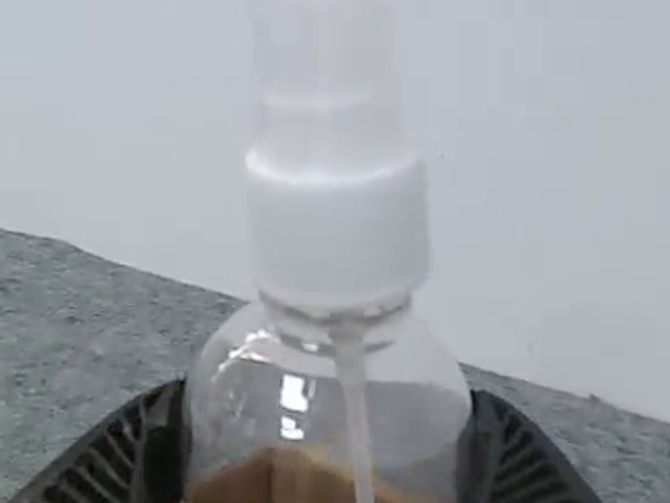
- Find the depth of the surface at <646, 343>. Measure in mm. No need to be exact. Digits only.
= 341
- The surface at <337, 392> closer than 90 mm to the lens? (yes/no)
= no
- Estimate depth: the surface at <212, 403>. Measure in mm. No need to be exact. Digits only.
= 116
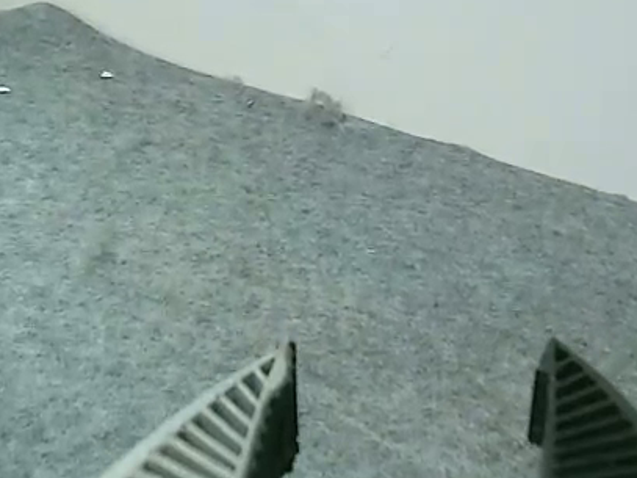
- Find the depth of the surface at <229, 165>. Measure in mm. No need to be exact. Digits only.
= 438
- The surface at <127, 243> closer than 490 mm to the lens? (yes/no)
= yes
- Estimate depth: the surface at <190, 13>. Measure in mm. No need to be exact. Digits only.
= 585
